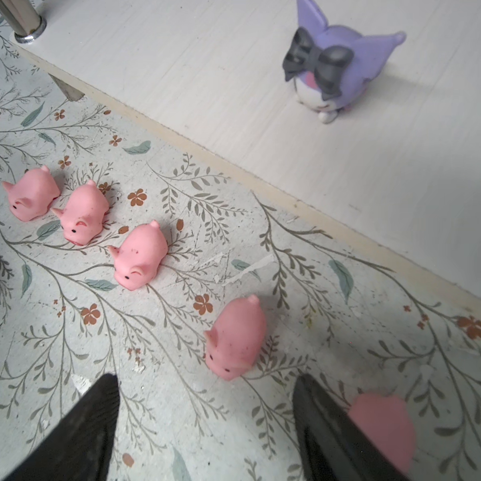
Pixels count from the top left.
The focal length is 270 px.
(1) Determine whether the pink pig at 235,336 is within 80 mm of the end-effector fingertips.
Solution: yes
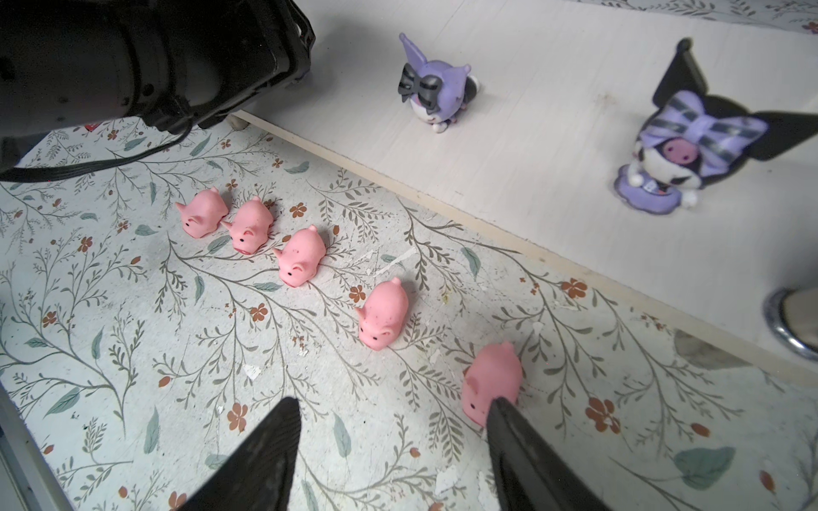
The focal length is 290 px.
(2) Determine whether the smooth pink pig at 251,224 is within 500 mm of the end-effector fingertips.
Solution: yes
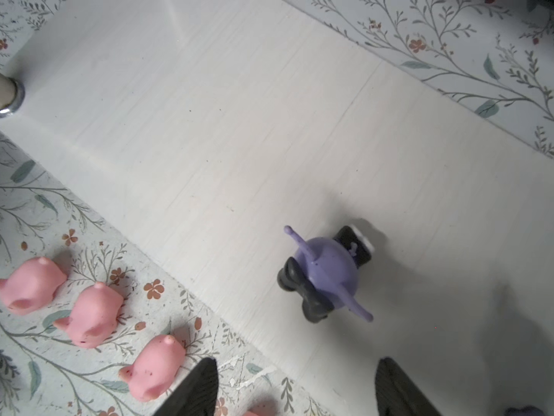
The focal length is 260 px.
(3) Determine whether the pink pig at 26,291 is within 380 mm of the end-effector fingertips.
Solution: yes
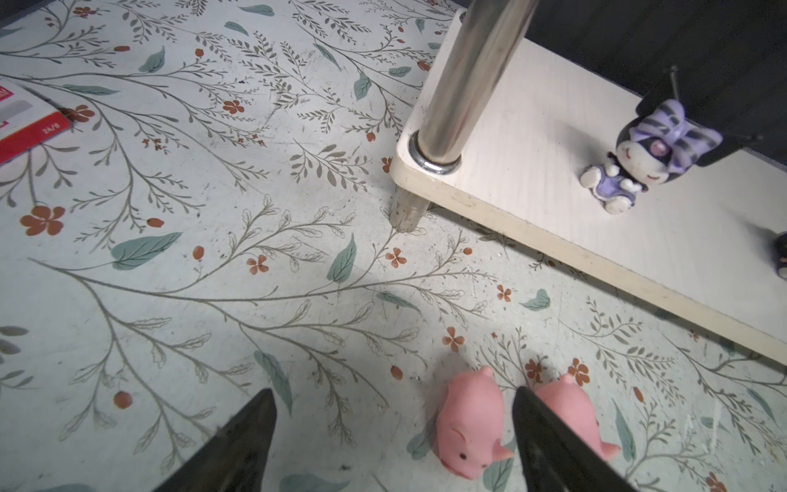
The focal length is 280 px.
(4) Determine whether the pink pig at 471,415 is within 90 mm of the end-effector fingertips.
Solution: yes
